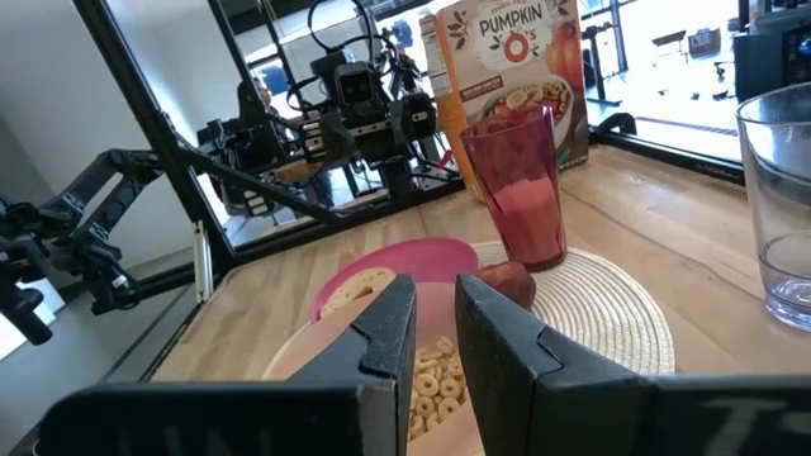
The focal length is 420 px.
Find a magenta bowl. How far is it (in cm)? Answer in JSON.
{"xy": [435, 259], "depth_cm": 51.8}
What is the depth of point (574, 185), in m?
0.619
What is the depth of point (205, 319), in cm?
61.5
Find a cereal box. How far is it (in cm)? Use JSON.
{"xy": [504, 62], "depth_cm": 59.8}
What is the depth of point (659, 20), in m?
4.193
